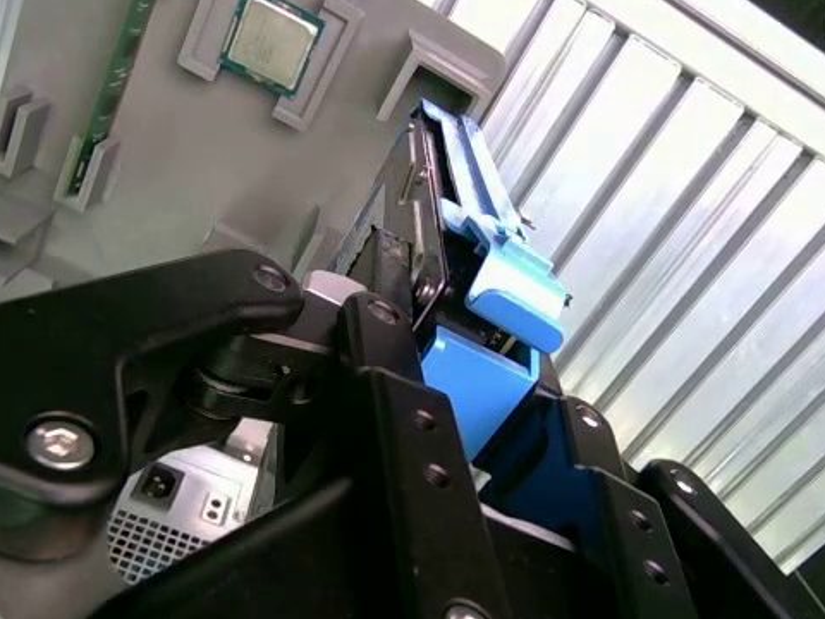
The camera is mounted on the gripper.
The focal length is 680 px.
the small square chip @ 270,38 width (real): 4 cm
